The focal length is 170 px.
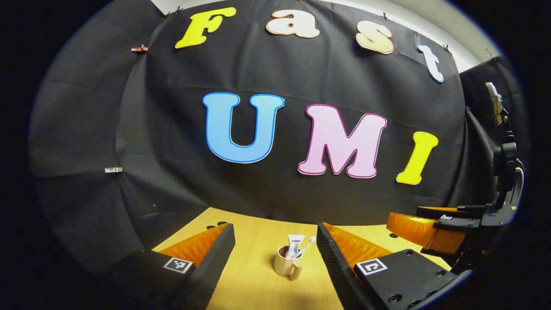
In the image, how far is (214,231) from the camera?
12.4 cm

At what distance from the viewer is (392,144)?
2.020 ft

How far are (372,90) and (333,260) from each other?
0.731 meters

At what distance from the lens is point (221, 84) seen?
2.075 feet

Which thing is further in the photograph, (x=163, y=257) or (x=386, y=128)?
(x=386, y=128)

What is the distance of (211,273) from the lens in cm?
7.5

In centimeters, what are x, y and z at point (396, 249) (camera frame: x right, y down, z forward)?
(53.3, 48.4, 48.5)

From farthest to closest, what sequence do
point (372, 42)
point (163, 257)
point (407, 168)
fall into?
1. point (407, 168)
2. point (372, 42)
3. point (163, 257)

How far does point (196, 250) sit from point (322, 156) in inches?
24.68

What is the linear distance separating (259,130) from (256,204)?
38.1cm

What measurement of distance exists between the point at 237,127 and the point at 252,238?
1.686ft

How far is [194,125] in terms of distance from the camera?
2.201 ft

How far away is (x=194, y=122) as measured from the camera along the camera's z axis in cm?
66.8

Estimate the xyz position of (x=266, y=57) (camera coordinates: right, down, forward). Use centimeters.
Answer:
(-4.0, -47.3, 60.5)

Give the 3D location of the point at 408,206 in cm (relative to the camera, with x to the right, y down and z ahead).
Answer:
(73.0, 32.4, 66.8)

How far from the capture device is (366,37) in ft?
1.659

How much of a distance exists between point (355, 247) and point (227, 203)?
758mm

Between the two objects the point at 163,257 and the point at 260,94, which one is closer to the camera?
the point at 163,257

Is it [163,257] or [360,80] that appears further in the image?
[360,80]

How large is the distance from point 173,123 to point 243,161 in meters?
0.401

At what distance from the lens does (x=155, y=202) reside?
2.067 ft

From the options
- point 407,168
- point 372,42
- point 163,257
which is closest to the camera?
point 163,257

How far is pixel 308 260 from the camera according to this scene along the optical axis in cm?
48.2
